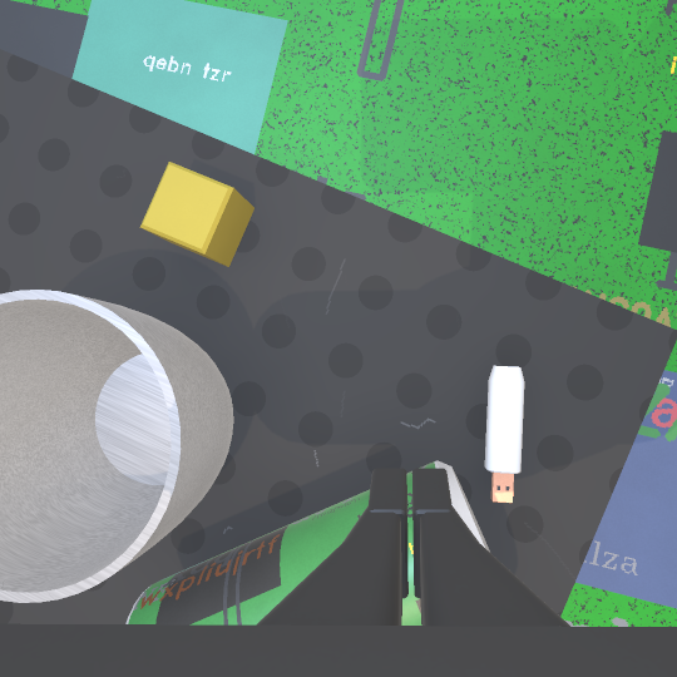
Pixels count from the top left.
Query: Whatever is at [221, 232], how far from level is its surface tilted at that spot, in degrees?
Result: about 89°
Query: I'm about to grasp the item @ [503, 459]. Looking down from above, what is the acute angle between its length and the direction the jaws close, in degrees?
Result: about 86°
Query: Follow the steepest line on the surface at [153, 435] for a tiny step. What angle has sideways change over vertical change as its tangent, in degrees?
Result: about 90°
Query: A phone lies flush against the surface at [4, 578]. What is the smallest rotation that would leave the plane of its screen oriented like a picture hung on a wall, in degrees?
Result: about 0°
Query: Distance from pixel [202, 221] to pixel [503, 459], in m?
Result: about 0.149 metres
